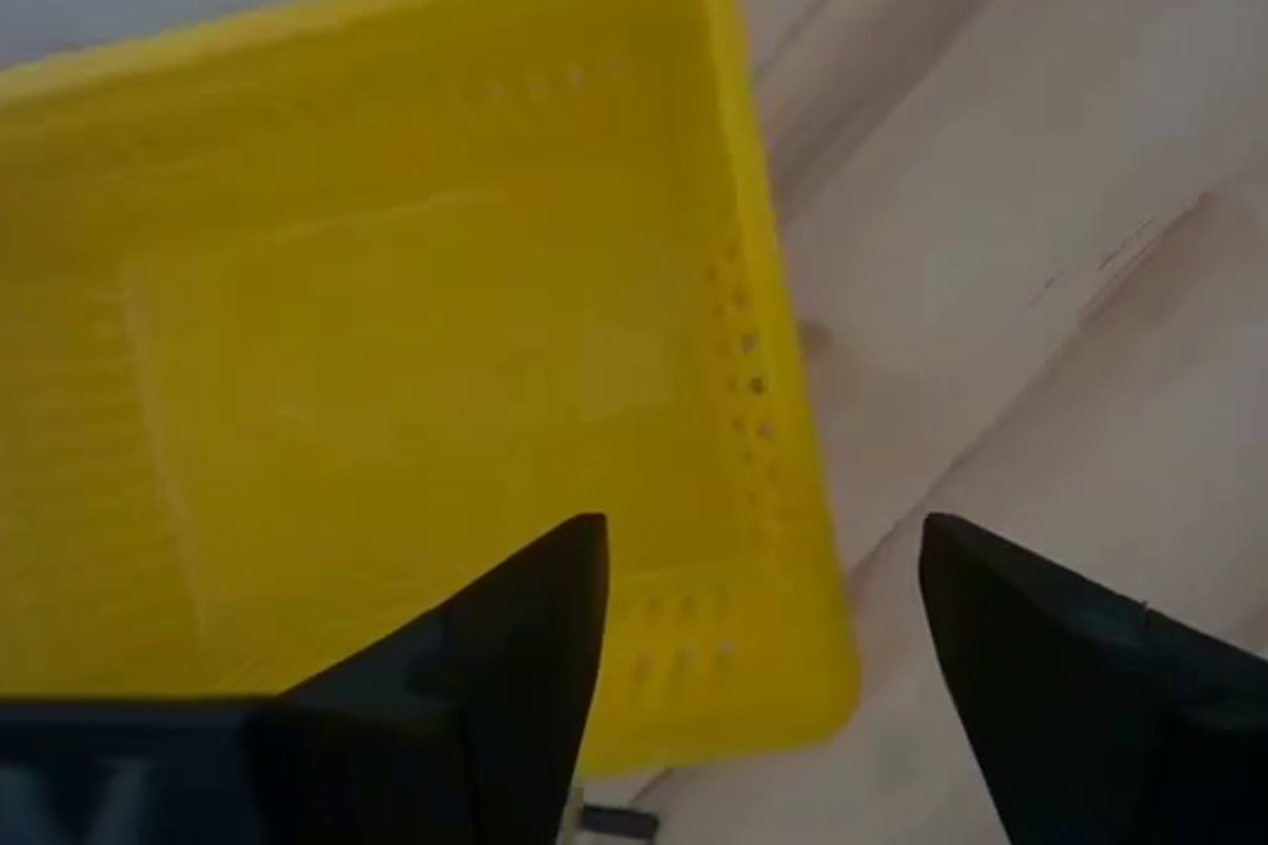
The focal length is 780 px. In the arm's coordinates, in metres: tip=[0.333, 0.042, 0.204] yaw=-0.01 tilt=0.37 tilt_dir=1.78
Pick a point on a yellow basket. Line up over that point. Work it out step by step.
Yellow basket: pixel (359, 320)
Spot straight below the gripper: (775, 471)
Gap right in the picture ~ -0.155 m
Gap up in the picture ~ 0.059 m
Picture right, in the arm's axes = (cos(yaw), sin(yaw)) = (cos(-0.01), sin(-0.01)) = (1.000, -0.010)
Picture up, in the arm's axes = (-sin(yaw), cos(yaw)) = (0.010, 1.000)
Move = gap right * picture right + gap up * picture up = -0.155 * (1.000, -0.010) + 0.059 * (0.010, 1.000) = (-0.154, 0.061) m
Goal = tip + move = (0.333, 0.042) + (-0.154, 0.061) = (0.179, 0.103) m
Length of the move = sqrt((-0.154)**2 + 0.061**2) = 0.166 m
Lined up already (within 0.02 m)? 0.166 >= 0.02, so no
